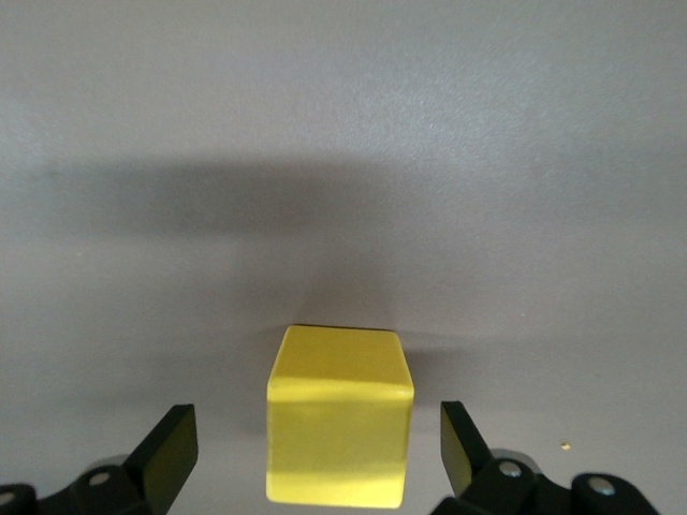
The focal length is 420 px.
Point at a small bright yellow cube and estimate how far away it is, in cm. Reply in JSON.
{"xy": [339, 386], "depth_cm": 14.2}
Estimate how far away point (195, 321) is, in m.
0.184
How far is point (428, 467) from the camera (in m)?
0.202
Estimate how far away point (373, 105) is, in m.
0.163
